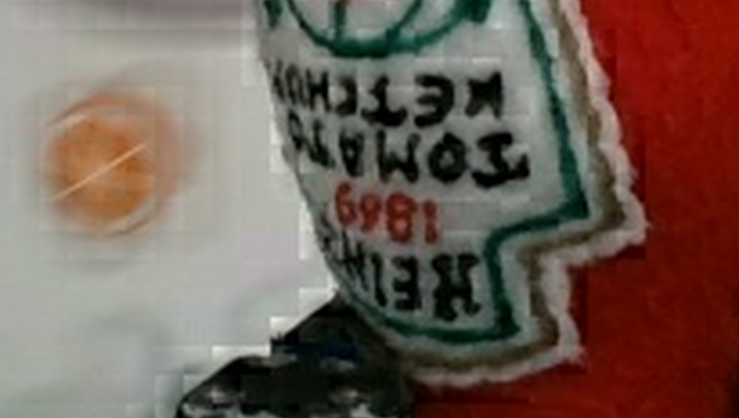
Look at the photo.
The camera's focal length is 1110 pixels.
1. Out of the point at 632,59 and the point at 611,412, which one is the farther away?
The point at 611,412
